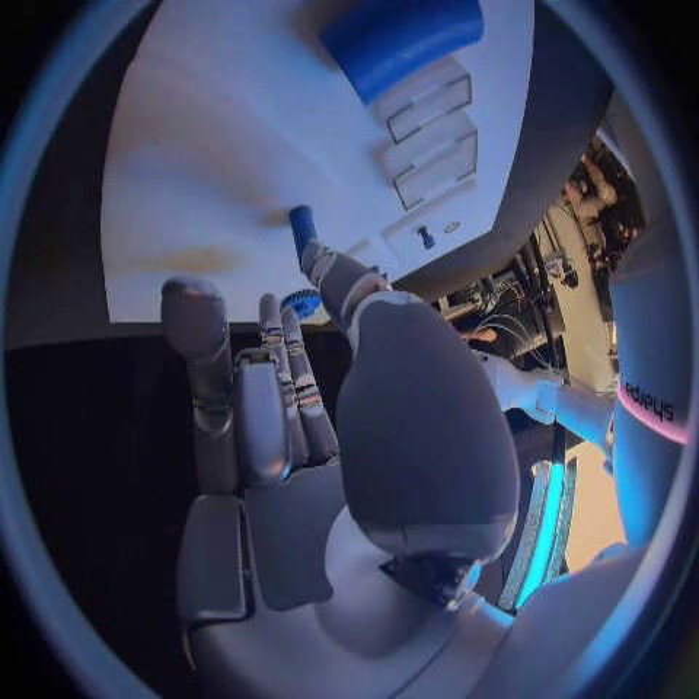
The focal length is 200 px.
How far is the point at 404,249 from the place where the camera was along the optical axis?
0.805 ft

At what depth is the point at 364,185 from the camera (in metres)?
0.135

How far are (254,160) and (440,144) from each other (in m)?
0.119

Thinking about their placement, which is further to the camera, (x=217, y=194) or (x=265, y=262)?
(x=265, y=262)

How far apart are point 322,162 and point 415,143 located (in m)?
0.062

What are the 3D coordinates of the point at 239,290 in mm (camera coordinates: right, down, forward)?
(-122, -53, 203)

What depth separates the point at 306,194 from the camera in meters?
0.127

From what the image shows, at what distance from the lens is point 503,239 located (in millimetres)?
320

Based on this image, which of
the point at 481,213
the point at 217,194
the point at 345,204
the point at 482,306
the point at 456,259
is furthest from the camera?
the point at 482,306

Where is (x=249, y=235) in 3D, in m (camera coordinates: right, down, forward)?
(-0.079, -0.075, 0.140)

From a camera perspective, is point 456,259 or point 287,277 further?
point 456,259

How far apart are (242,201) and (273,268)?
0.281 ft

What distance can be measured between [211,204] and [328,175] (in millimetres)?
82

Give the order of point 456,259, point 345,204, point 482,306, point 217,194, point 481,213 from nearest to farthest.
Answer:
point 217,194, point 345,204, point 481,213, point 456,259, point 482,306

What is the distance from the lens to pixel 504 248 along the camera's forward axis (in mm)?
372

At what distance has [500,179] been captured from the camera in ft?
0.488

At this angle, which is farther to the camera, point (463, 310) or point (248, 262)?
point (463, 310)

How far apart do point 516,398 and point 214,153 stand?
63.6 cm

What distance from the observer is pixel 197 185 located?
3.23 inches

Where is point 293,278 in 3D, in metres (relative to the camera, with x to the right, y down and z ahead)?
(-0.063, -0.068, 0.229)

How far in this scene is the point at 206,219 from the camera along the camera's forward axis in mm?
106

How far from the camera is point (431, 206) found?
0.559 ft

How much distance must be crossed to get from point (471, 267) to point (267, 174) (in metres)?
0.514
